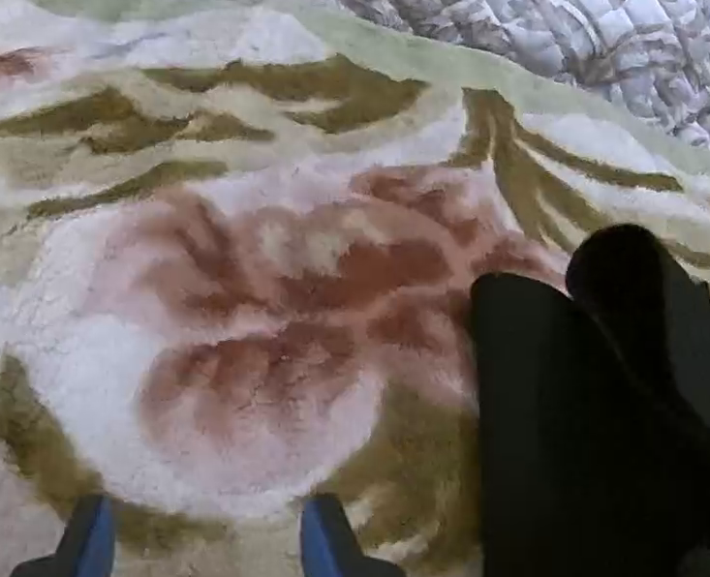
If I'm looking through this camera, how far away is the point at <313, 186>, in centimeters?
I'd estimate 28.1 cm.

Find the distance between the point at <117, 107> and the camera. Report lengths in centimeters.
Approximately 24.4 cm.

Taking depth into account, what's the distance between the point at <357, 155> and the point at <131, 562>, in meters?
My estimate is 0.232 m.

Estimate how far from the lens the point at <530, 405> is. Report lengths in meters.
Roughly 0.186 m from the viewpoint.

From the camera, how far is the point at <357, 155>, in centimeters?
I'd estimate 30.9 cm.

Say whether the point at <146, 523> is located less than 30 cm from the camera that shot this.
yes

